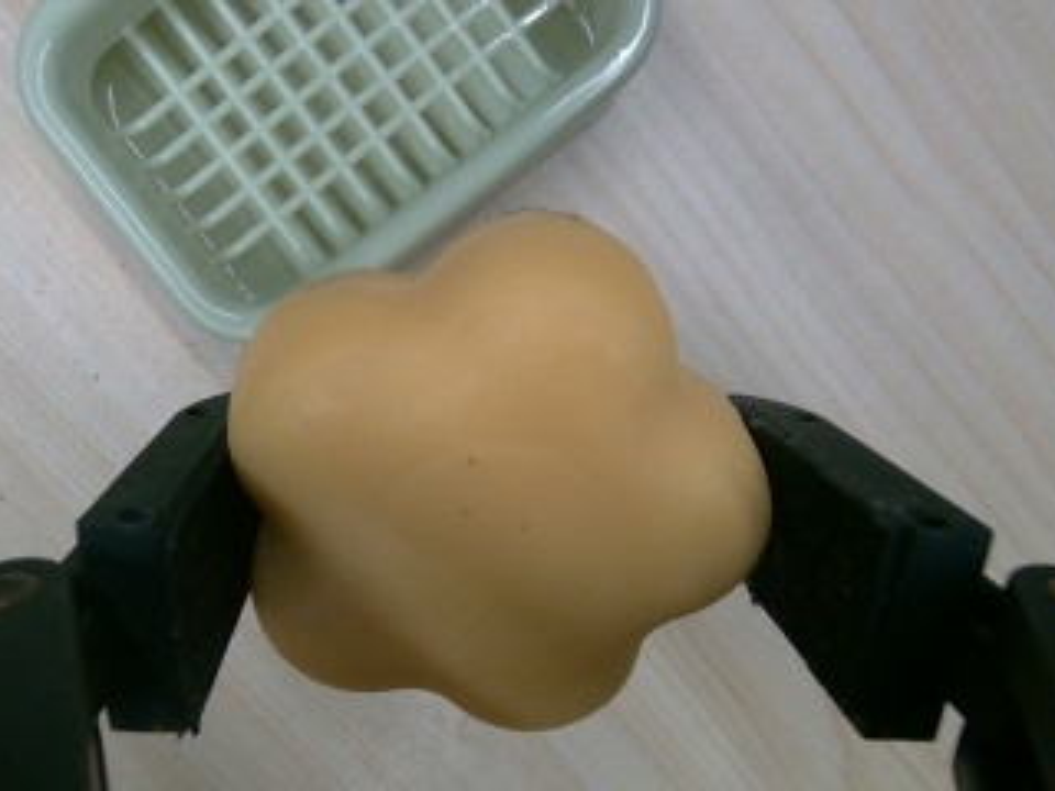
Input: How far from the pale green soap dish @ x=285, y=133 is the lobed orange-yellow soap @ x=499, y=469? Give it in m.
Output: roughly 0.123 metres
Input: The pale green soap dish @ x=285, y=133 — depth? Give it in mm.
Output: roughly 166 millimetres
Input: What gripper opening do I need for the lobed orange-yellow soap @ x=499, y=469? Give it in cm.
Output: roughly 5.9 centimetres
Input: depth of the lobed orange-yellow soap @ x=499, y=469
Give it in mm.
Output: roughly 72 millimetres
